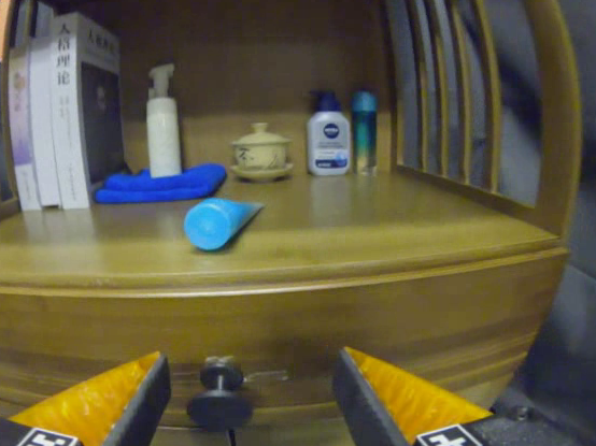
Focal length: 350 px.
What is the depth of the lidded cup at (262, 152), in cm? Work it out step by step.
Physical span ~ 7.2 cm
Edges: (233, 152), (289, 152)
Span in pixels = 289 - 233 = 56 px
Distance = focal length * physical span / span in pixels = 350 * 7.2 / 56 = 45.0 cm
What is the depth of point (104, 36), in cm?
37.0
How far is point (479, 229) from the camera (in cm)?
22.4
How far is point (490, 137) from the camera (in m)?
0.265
